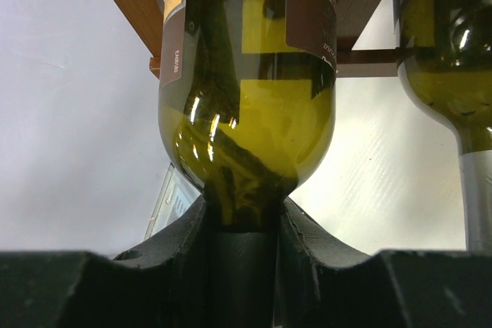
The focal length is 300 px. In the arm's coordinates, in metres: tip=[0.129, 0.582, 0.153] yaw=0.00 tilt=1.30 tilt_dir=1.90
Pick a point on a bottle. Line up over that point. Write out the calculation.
Bottle: at (469, 40)
Where the gripper would land: (377, 214)
Gap right in the image ~ 0.096 m
Gap up in the image ~ 0.052 m
Image right, in the arm's axes = (cos(yaw), sin(yaw)) = (cos(0.00), sin(0.00)) = (1.000, 0.000)
Image up, in the arm's axes = (-sin(yaw), cos(yaw)) = (0.000, 1.000)
Move = gap right * image right + gap up * image up = 0.096 * (1.000, 0.000) + 0.052 * (0.000, 1.000) = (0.096, 0.052) m
New position = tip + move = (0.129, 0.582) + (0.096, 0.052) = (0.225, 0.634) m
Length of the move = sqrt(0.096**2 + 0.052**2) = 0.109 m
Lined up already (within 0.02 m)? 0.109 >= 0.02, so no
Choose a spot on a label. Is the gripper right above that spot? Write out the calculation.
Label: at (309, 14)
Where the gripper would land: (377, 214)
Gap right in the image ~ 0.063 m (as if seen from straight overhead; perspective puts the point's pixel left of the landing spot)
Gap up in the image ~ 0.055 m
Image right, in the arm's axes = (cos(yaw), sin(yaw)) = (cos(0.00), sin(0.00)) = (1.000, 0.000)
Image up, in the arm's axes = (-sin(yaw), cos(yaw)) = (0.000, 1.000)
Move = gap right * image right + gap up * image up = 0.063 * (1.000, 0.000) + 0.055 * (0.000, 1.000) = (0.063, 0.055) m
New position = tip + move = (0.129, 0.582) + (0.063, 0.055) = (0.192, 0.637) m
Length of the move = sqrt(0.063**2 + 0.055**2) = 0.084 m
Lined up (within 0.02 m)? 0.084 >= 0.02, so no
